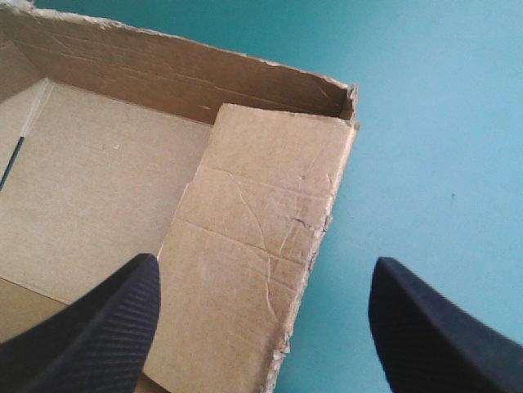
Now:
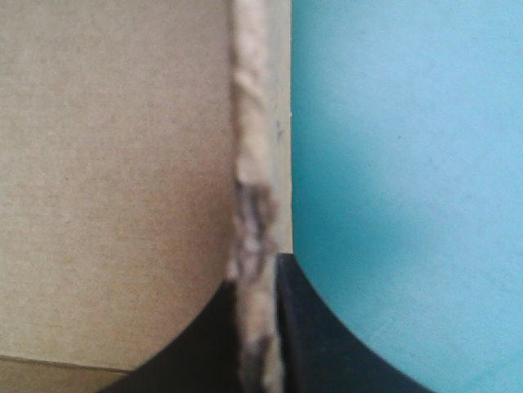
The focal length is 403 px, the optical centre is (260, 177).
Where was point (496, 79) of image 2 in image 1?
[378, 169]
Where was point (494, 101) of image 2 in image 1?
[378, 179]
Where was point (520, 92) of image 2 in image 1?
[390, 175]
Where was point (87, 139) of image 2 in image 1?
[155, 204]
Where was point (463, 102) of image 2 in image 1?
[363, 180]
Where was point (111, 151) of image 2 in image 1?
[170, 210]
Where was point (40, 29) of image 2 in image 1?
[134, 145]
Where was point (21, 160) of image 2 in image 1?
[114, 217]
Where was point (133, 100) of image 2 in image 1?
[184, 181]
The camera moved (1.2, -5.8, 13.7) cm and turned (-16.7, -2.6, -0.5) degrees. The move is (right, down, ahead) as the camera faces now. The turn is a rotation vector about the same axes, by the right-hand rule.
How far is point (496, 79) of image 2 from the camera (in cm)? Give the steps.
In image 1: (378, 169)
Lens distortion: small
Corrected for the turn = (378, 169) rotated by (16.7, 2.6, 0.5) degrees = (405, 47)
Disparity in x = 405 - 496 = -91 px
Pixels from centre = 405 - 260 = 145 px
Depth = (focal length × move right - pixels from centre × move ahead) / disparity = (403 × 1.2 - 145 × 13.7) / (-91) = (483.6 - 1986.5) / (-91) = -1502.9 / (-91) = 16.5 cm
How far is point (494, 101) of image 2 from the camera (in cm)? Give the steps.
In image 1: (378, 179)
Lens distortion: small
Corrected for the turn = (378, 179) rotated by (16.7, 2.6, 0.5) degrees = (404, 59)
Disparity in x = 404 - 494 = -90 px
Pixels from centre = 404 - 260 = 144 px
Depth = (focal length × move right - pixels from centre × move ahead) / disparity = (403 × 1.2 - 144 × 13.7) / (-90) = (483.6 - 1972.8) / (-90) = -1489.2 / (-90) = 16.5 cm
